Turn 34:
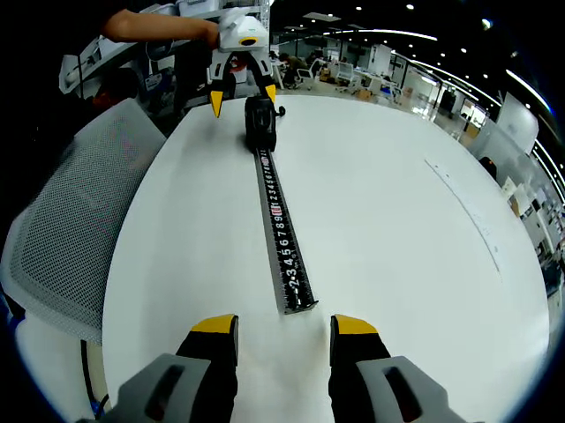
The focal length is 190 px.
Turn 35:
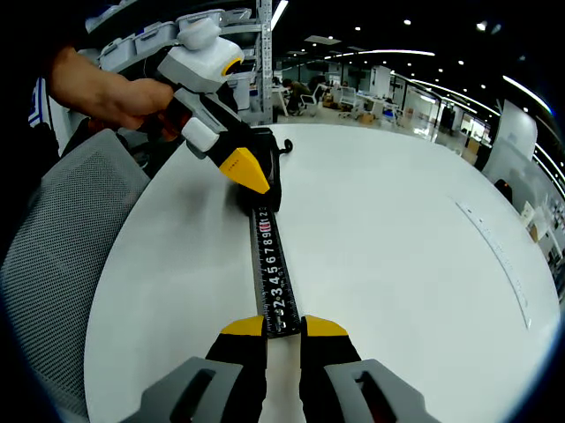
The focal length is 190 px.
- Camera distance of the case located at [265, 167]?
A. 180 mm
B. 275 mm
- A. 180 mm
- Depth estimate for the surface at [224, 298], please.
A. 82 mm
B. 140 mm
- B. 140 mm
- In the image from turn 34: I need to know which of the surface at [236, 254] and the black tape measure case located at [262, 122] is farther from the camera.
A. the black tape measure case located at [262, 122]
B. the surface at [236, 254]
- A. the black tape measure case located at [262, 122]
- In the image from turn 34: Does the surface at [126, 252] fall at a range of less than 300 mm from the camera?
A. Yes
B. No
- A. Yes
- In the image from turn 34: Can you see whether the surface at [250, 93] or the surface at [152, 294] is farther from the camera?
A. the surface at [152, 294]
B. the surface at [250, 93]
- B. the surface at [250, 93]
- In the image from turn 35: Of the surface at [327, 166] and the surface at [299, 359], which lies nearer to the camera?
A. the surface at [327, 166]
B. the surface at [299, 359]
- B. the surface at [299, 359]
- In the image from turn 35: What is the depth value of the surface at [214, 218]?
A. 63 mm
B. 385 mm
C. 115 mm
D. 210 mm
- D. 210 mm
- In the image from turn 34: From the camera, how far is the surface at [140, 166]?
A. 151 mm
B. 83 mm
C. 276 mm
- C. 276 mm
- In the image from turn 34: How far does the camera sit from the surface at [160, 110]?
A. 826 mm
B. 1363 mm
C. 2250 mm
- A. 826 mm
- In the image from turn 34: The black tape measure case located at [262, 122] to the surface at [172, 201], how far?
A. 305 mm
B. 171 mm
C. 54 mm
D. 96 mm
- B. 171 mm
